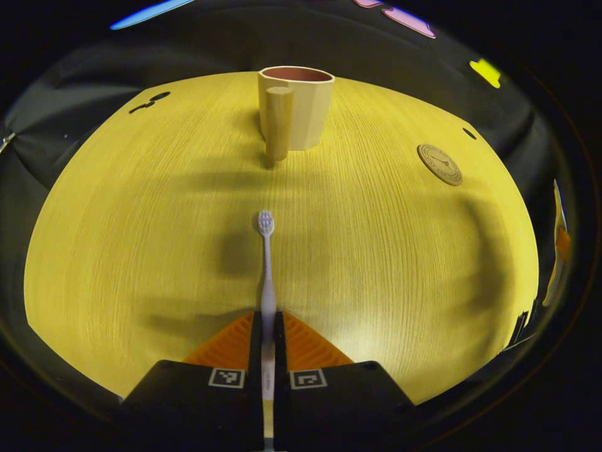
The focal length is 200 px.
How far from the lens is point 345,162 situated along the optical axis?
0.212m

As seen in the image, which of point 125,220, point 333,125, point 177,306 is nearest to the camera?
point 177,306

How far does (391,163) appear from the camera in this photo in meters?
0.225

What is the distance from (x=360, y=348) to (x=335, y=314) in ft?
0.140

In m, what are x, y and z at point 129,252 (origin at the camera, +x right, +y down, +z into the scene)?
(-0.156, 0.027, 0.133)

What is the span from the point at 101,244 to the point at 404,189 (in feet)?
1.114

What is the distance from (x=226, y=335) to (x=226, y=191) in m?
0.139

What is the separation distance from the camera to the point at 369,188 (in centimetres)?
20.0

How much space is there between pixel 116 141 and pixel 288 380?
1.316 feet

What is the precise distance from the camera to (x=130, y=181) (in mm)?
166

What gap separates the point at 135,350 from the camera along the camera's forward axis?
9.4cm

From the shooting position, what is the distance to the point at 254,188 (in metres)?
0.181

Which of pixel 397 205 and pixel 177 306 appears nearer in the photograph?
pixel 177 306

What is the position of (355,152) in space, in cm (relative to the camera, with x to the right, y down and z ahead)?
(6.8, -9.9, 22.3)

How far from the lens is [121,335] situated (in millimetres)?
96

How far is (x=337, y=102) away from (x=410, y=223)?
26.4cm

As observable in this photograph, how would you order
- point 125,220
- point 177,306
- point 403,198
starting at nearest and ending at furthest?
point 177,306 → point 125,220 → point 403,198

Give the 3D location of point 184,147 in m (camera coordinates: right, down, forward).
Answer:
(-0.136, -0.110, 0.197)

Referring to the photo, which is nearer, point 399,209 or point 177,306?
point 177,306

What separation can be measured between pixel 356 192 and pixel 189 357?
201mm

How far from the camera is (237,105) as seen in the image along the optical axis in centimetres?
25.0

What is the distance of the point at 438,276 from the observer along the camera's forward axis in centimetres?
16.6

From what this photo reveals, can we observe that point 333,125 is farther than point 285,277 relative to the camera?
Yes
